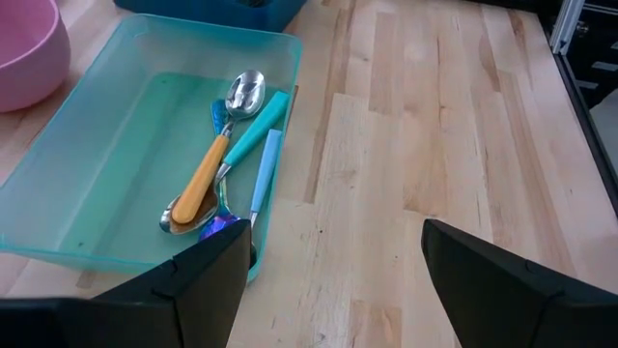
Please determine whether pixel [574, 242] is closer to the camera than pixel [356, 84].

Yes.

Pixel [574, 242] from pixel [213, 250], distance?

About 36.7cm.

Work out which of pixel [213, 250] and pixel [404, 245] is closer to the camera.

Pixel [213, 250].

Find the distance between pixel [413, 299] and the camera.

About 26.5cm.

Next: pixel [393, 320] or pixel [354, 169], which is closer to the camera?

Pixel [393, 320].

